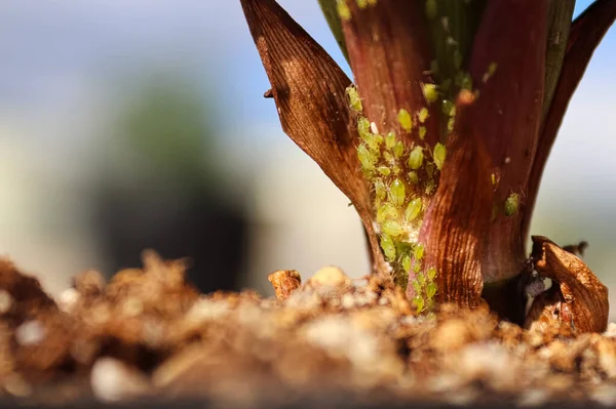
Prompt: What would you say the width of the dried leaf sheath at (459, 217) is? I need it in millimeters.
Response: 6 mm

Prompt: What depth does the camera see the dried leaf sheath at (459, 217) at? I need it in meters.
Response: 0.098 m

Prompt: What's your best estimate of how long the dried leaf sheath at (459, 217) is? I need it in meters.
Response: 0.020 m

